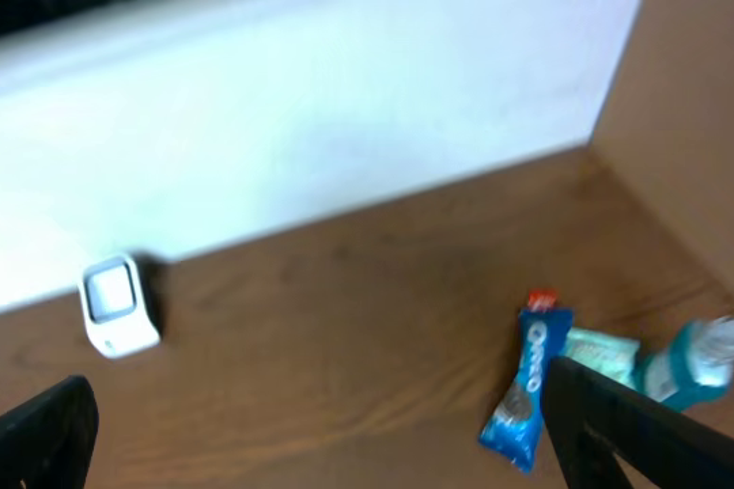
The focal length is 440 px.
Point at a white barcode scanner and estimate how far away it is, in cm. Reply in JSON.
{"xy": [118, 300], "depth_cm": 62.8}
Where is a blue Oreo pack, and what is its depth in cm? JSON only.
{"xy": [511, 429], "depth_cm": 48.5}
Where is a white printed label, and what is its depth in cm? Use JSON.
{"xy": [659, 386], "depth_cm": 45.8}
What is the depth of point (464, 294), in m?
0.633
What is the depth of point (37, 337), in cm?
71.0
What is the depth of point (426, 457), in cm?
51.7
